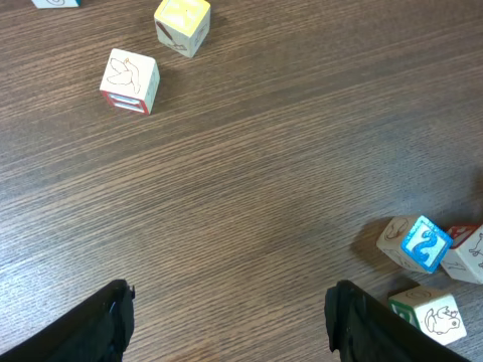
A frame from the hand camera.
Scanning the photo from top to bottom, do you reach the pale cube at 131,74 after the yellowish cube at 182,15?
yes
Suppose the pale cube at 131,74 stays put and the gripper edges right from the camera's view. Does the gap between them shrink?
no
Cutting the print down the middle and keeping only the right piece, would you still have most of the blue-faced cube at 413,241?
yes
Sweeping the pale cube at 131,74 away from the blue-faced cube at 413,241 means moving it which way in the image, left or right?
left
